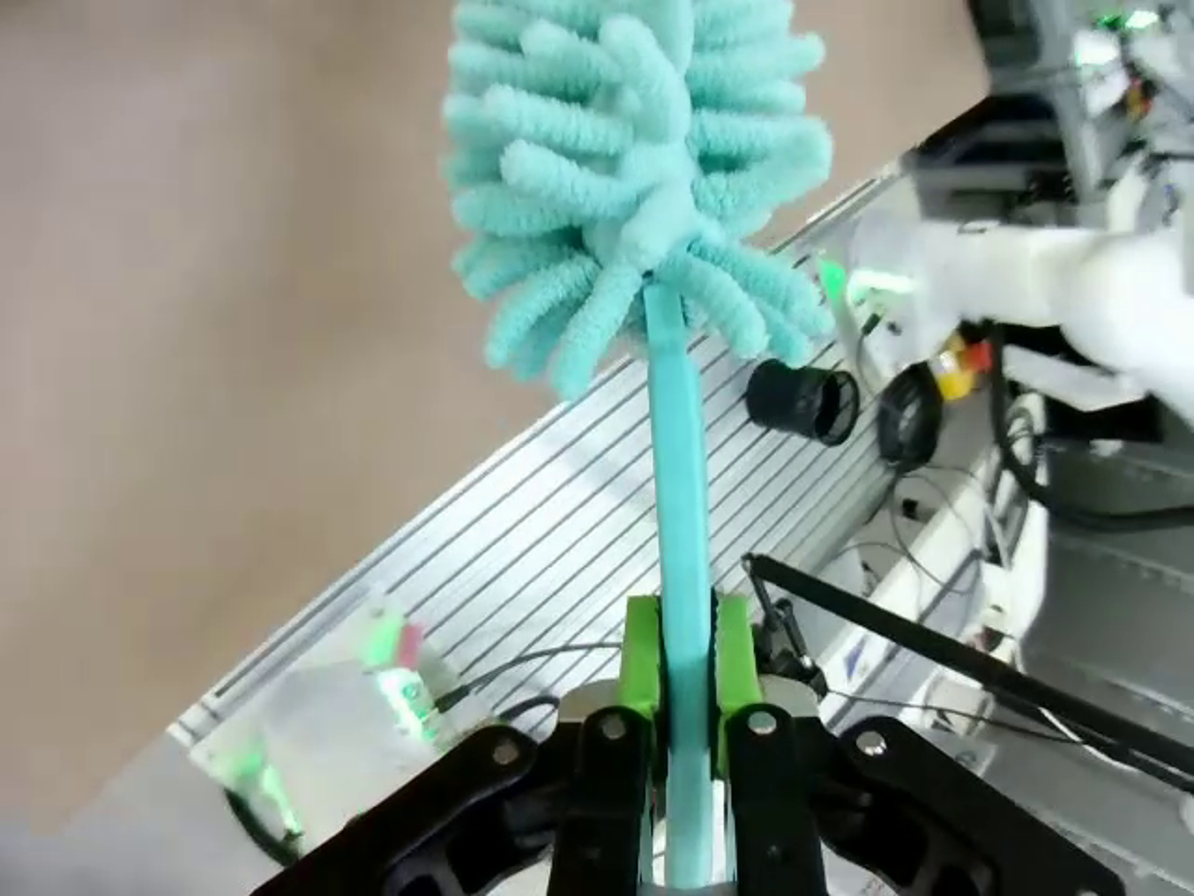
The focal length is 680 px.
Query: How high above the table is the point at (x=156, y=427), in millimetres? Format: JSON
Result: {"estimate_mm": 149}
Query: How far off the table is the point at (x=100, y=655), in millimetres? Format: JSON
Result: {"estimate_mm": 144}
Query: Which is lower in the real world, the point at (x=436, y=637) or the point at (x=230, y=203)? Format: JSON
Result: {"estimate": "point at (x=436, y=637)"}
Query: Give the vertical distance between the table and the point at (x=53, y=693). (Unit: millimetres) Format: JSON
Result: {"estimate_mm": 144}
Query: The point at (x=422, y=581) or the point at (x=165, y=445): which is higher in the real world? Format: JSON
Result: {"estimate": "point at (x=165, y=445)"}
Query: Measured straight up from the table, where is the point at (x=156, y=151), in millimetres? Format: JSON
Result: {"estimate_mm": 155}
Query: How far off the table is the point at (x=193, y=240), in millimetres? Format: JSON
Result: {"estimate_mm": 153}
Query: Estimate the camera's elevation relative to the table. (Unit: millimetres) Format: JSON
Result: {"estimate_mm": 538}
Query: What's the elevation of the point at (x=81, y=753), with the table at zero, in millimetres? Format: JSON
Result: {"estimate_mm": 141}
